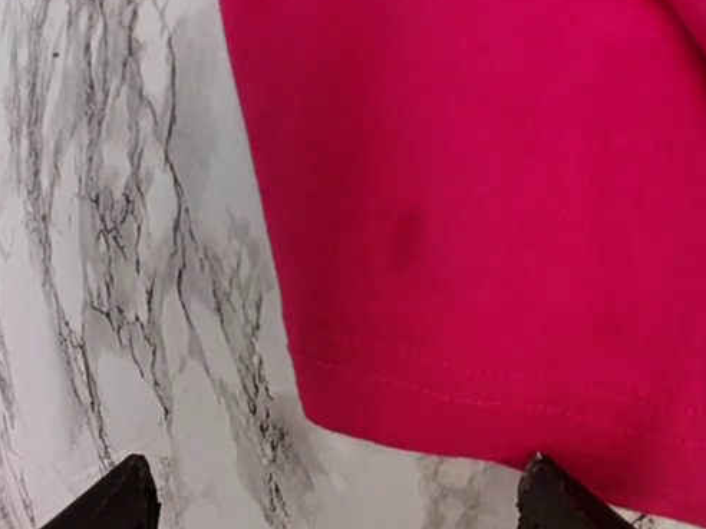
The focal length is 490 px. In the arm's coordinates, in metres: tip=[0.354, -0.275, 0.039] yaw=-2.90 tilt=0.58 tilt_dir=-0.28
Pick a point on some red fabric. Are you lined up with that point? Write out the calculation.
Red fabric: pixel (520, 108)
Going straight down, the gripper lands at: (372, 452)
Error right in the picture ≈ 0.027 m
Error up in the picture ≈ 0.077 m
Picture right, in the arm's axes = (cos(yaw), sin(yaw)) = (cos(-2.90), sin(-2.90)) = (-0.971, -0.239)
Picture up, in the arm's axes = (-sin(yaw), cos(yaw)) = (0.239, -0.971)
Move = error right × picture right + error up × picture up = 0.027 × (-0.971, -0.239) + 0.077 × (0.239, -0.971) = (-0.008, -0.081) m
Target = tip + move = (0.354, -0.275) + (-0.008, -0.081) = (0.346, -0.356) m
Distance to move = √((-0.008)² + (-0.081)²) = 0.081 m
Lined up (within 0.02 m)? 0.081 ≥ 0.02, so no
